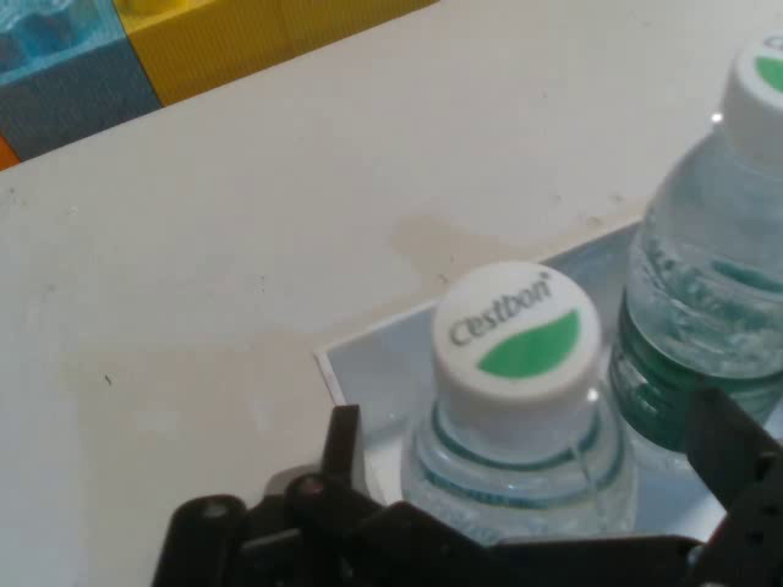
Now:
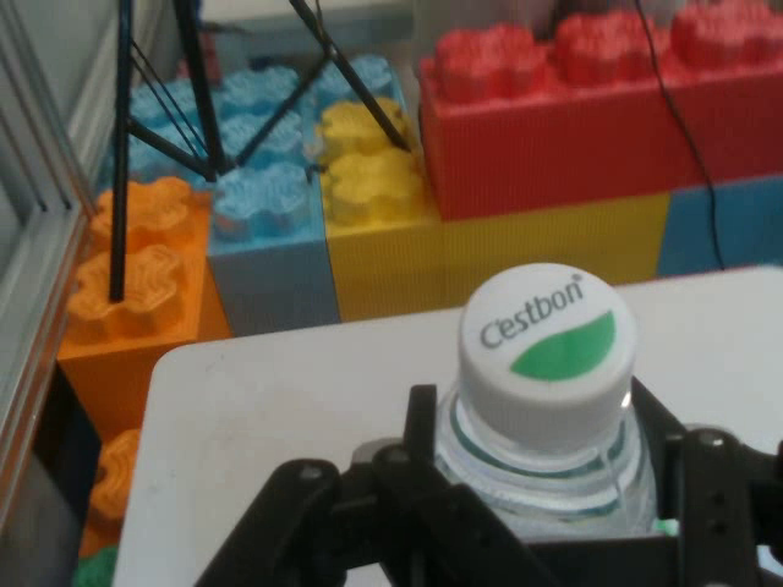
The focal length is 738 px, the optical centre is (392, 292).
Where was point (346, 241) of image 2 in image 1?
[155, 33]
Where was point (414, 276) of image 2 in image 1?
[257, 65]
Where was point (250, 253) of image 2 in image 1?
[31, 79]
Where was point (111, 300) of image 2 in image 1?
out of view
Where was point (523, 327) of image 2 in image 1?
moved
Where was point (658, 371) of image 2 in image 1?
[598, 52]
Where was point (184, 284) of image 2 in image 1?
out of view
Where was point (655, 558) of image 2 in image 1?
on the gripper
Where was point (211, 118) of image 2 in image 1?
out of view
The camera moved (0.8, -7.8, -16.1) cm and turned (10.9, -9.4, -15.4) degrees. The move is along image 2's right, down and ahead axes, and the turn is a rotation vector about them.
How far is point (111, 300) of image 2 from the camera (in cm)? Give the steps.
In image 1: out of view, so can't triangulate
Depth by eye ≈ 82.1 cm
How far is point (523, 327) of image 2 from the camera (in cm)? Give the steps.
In image 1: it moved, so can't triangulate
Depth by eye ≈ 14.8 cm
